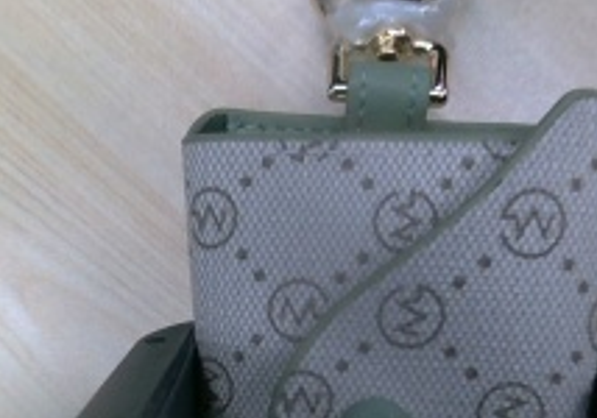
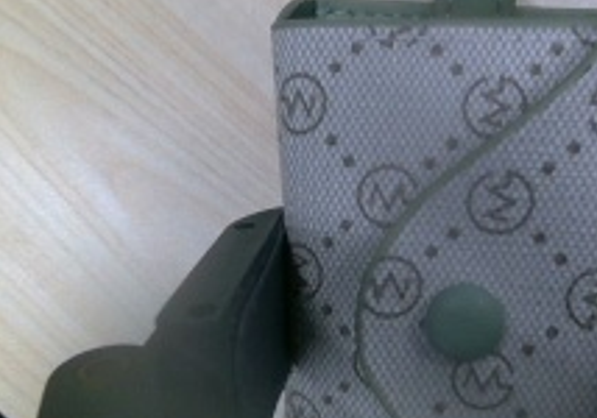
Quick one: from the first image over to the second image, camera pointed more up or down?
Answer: down
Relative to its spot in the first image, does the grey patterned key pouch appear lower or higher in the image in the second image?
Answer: higher
